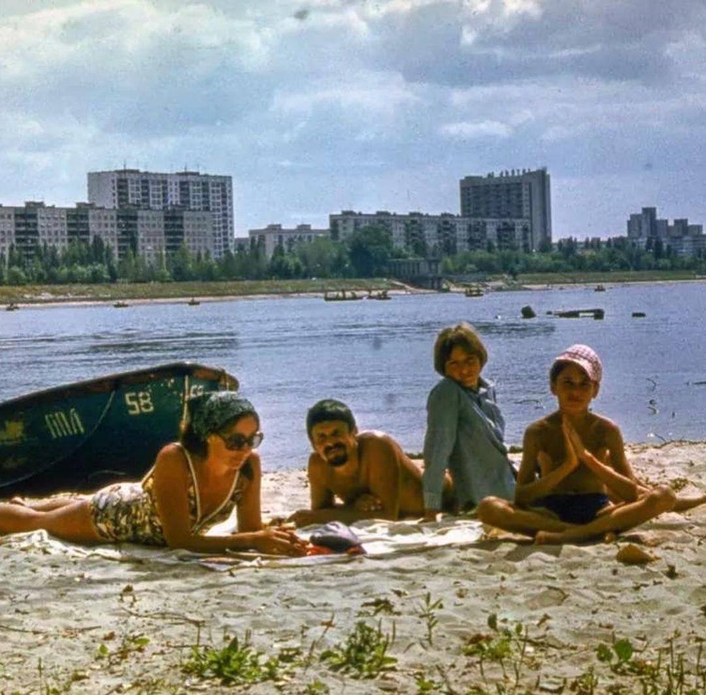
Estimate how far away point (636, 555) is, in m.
6.04
